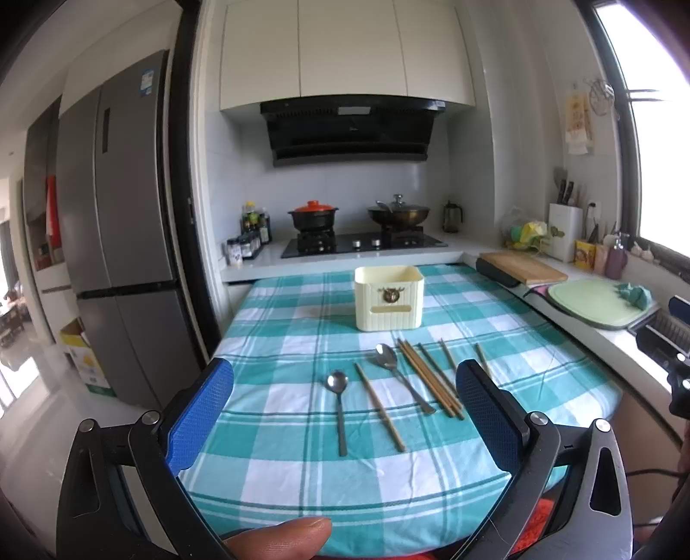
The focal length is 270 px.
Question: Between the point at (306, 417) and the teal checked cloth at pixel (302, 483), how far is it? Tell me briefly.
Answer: Best guess: 0.125 m.

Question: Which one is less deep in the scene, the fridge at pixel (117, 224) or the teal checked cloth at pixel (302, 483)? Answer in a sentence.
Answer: The teal checked cloth is closer to the camera.

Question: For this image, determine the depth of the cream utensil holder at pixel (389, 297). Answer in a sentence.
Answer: It's roughly 0.597 m from the lens.

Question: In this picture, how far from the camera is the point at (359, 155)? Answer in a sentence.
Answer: The depth is 1.353 m.

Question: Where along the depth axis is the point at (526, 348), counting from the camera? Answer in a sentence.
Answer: The camera is 0.489 m from the point at (526, 348).

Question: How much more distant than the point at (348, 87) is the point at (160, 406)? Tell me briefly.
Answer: Looks like 0.201 m.

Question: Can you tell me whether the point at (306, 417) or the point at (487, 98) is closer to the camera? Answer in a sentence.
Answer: That would be the point at (306, 417).

